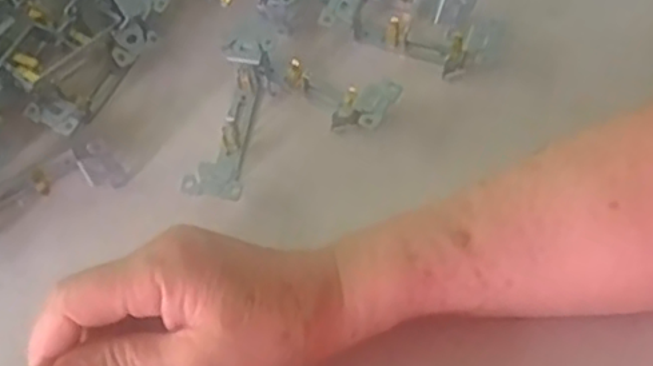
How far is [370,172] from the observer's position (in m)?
0.426

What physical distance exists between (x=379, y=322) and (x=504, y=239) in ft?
0.220

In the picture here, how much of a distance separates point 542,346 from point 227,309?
0.159 m

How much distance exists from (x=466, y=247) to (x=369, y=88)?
12.5 centimetres

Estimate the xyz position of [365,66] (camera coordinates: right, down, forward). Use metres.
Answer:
(0.024, -0.071, 0.466)

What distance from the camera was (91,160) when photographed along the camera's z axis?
42.1 centimetres

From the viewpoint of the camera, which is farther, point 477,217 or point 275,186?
point 275,186

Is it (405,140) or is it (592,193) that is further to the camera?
(405,140)

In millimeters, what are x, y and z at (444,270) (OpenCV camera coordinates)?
(53, 39, 343)

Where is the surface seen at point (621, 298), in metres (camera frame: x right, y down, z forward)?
(0.139, 0.055, 0.359)

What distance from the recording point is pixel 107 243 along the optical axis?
1.372 ft

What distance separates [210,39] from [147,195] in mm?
107

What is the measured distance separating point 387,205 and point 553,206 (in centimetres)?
9.8

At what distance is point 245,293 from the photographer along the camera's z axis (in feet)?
1.056

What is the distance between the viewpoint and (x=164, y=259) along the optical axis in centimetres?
32.0

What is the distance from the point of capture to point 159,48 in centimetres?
47.2

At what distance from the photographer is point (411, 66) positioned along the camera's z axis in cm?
46.1

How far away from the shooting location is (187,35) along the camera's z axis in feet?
1.558

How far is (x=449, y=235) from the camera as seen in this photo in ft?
1.139

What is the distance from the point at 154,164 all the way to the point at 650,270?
26.9 centimetres

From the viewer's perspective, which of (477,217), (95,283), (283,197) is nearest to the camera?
(95,283)

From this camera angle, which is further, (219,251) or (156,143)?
(156,143)

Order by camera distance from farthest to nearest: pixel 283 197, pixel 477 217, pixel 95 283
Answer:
pixel 283 197 → pixel 477 217 → pixel 95 283
